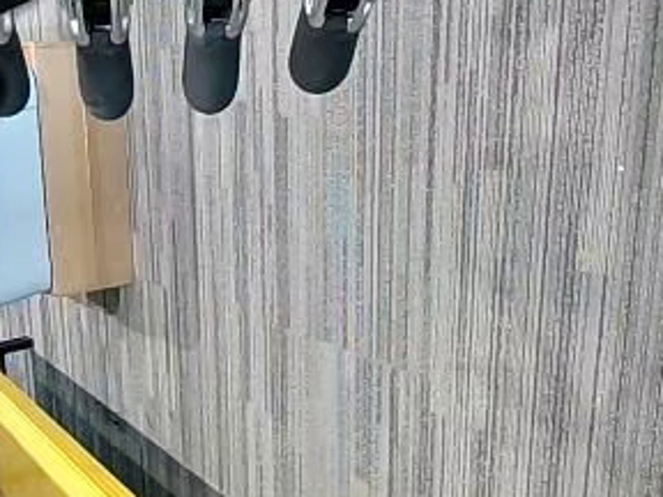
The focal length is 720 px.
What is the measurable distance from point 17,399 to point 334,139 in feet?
2.58

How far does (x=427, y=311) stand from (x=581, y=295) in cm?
15.0

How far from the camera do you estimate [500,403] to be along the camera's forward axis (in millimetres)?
728

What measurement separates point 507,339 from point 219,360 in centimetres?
43.4

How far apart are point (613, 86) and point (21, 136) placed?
2.411 ft

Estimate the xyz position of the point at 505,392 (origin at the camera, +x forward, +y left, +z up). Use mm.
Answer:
(721, -151, -130)

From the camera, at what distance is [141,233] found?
42.17 inches

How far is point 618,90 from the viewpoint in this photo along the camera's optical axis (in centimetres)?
59.8

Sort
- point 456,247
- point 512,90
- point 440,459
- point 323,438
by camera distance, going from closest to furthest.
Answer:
point 512,90, point 456,247, point 440,459, point 323,438

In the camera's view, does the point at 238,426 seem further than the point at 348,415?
Yes

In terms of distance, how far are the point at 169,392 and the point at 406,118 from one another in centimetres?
61.6

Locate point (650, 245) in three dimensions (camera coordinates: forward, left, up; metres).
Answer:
(0.610, -0.228, 0.004)

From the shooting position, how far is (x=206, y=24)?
0.544 ft

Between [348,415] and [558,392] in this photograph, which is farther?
[348,415]

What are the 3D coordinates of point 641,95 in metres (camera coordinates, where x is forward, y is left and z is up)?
(0.590, -0.217, 0.112)

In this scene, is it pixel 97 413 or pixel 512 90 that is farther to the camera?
pixel 97 413

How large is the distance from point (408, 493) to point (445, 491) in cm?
5.2

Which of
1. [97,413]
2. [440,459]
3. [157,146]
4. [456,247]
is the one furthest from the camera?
[97,413]

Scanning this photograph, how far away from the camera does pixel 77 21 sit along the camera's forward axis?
152 millimetres

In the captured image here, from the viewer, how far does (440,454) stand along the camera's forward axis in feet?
2.58

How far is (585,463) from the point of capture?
0.69m

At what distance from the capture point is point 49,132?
982 millimetres

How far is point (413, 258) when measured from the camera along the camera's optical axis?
75.5cm
